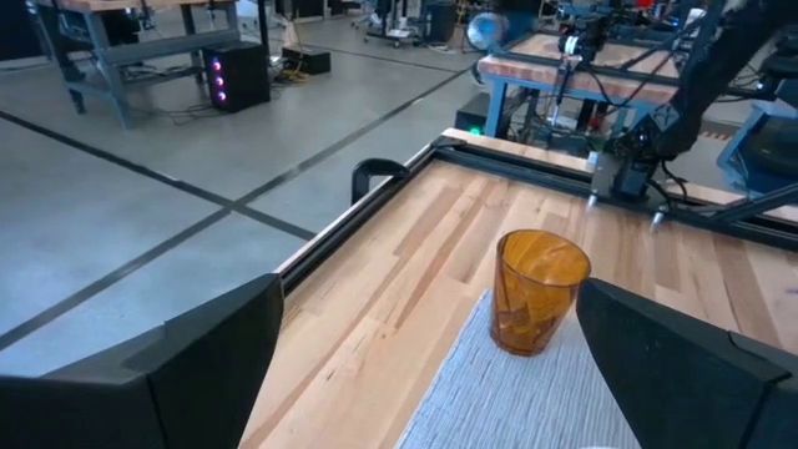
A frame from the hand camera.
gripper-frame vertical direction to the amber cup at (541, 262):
down
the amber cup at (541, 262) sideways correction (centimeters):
right 14.5
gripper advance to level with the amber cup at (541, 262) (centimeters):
31.5
